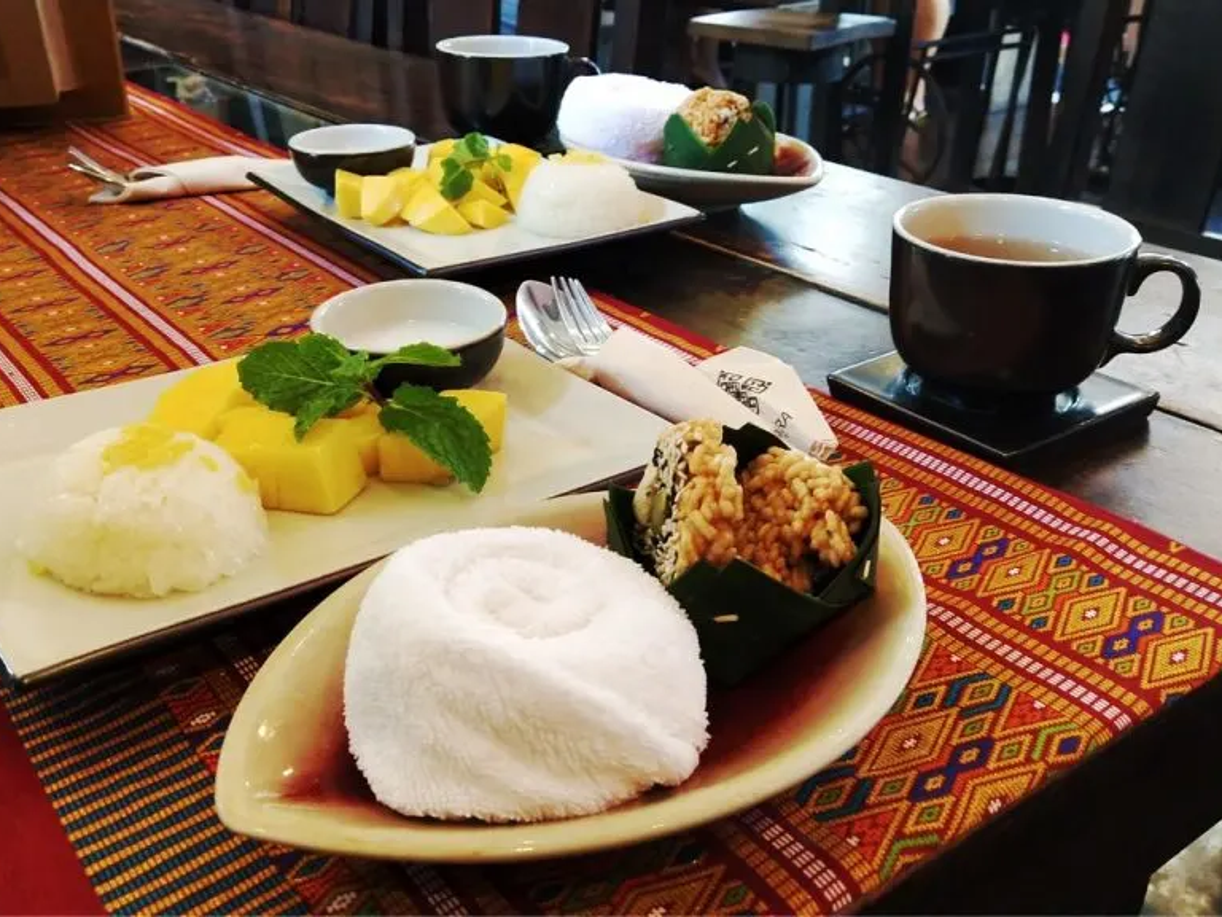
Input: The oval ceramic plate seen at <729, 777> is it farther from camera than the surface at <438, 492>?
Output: no
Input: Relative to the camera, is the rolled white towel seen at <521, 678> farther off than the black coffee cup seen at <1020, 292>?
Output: no
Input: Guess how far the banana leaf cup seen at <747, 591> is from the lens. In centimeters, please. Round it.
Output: 43 cm
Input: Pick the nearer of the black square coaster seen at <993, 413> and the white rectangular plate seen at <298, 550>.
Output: the white rectangular plate
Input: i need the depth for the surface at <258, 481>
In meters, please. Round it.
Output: 0.52 m
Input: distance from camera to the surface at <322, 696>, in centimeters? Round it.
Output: 42 cm
